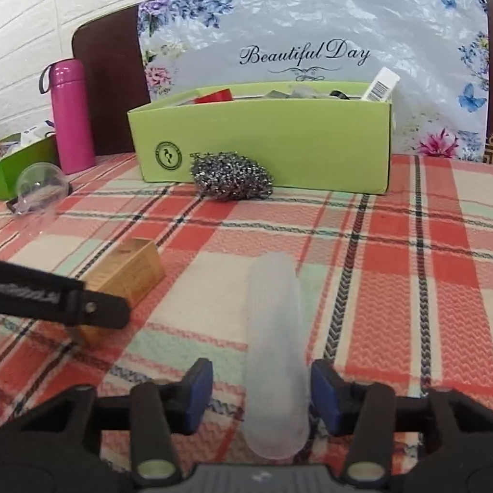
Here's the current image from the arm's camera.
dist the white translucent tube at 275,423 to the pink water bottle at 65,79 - 58.2 cm.
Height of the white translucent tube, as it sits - 2.1 cm.
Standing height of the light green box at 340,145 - 8.5 cm.
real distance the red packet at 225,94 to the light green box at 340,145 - 17.4 cm.
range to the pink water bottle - 44.4 cm.
